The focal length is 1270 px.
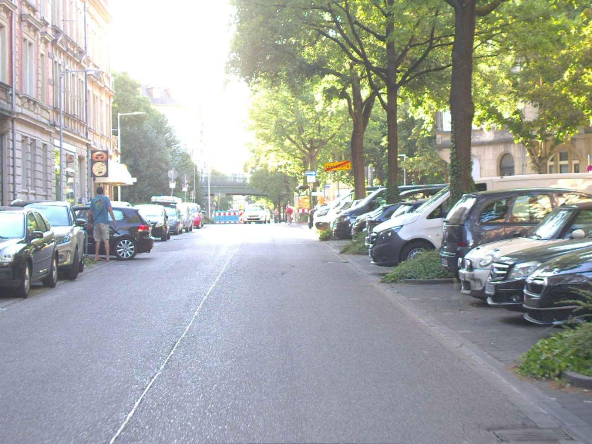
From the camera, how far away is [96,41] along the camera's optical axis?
2651 inches

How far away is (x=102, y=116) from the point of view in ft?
222

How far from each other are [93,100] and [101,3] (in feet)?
21.1

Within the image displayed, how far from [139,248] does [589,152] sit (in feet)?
123

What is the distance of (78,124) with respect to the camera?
5991 cm

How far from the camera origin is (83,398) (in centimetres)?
983

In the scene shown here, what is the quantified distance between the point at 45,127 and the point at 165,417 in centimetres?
4296

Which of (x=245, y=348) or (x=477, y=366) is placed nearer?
(x=477, y=366)

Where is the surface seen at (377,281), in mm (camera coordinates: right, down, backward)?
(1531, 1105, -23932)

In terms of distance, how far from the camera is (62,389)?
34.1 ft

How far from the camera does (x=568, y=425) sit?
871 centimetres

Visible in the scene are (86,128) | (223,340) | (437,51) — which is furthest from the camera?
(86,128)

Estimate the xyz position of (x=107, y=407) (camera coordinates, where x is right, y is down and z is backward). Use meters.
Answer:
(-1.39, 1.36, -9.35)

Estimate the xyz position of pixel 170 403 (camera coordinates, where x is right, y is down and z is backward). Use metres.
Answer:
(-0.95, 1.36, -9.61)

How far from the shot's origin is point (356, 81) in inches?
1732

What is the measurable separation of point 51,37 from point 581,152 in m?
29.0

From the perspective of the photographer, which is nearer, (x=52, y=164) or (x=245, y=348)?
(x=245, y=348)

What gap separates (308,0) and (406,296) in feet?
43.0

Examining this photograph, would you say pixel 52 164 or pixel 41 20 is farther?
pixel 52 164

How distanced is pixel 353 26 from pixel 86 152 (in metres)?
28.4

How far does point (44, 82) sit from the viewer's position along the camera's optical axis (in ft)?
166

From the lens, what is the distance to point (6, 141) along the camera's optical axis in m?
44.0

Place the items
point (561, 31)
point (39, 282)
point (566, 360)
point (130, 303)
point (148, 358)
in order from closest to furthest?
point (566, 360), point (148, 358), point (130, 303), point (39, 282), point (561, 31)
